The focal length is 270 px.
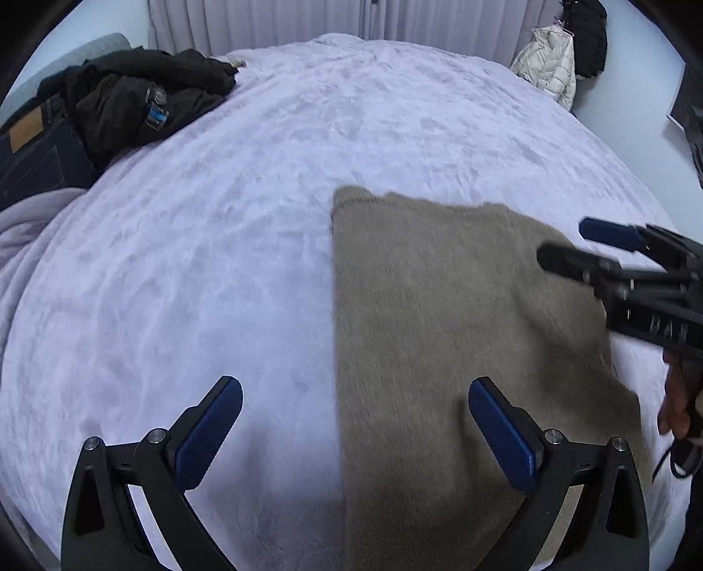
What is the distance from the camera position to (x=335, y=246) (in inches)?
7.52

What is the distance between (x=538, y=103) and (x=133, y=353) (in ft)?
3.281

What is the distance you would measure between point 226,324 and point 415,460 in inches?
6.06

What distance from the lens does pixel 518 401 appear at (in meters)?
0.127

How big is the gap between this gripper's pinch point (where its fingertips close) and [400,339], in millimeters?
35

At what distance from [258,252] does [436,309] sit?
0.149 m

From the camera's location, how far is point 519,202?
253 millimetres

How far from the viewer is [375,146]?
0.961 ft

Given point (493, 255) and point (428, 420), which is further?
point (493, 255)

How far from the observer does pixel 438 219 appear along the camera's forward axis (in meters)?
0.184

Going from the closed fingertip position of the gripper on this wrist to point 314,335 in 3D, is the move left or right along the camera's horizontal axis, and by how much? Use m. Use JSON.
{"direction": "left", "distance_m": 0.026}

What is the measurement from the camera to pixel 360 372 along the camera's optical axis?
0.470 feet

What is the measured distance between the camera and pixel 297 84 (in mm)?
439

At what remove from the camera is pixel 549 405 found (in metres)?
0.125

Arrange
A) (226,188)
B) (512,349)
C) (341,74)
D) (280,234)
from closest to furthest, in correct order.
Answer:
(512,349) → (280,234) → (226,188) → (341,74)

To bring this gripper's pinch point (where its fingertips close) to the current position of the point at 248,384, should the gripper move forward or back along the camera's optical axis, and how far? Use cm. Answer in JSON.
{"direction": "forward", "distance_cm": 3.1}

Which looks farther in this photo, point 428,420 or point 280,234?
point 280,234

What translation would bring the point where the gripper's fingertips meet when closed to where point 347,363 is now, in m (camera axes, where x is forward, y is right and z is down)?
(0.017, -0.003, 0.000)

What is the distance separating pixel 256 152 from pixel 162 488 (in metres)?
0.345

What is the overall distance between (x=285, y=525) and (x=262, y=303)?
153 millimetres

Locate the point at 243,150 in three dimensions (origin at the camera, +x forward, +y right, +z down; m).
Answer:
(0.292, -0.142, -0.193)

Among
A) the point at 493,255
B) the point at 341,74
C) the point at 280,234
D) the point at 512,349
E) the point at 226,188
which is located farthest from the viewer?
the point at 341,74

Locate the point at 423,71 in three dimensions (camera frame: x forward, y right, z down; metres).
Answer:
(0.510, 0.186, -0.603)

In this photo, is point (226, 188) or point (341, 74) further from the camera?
point (341, 74)

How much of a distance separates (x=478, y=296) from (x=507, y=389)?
0.191 feet

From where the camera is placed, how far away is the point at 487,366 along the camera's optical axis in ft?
0.450

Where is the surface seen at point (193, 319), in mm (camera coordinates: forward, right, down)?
(185, -124, 15)
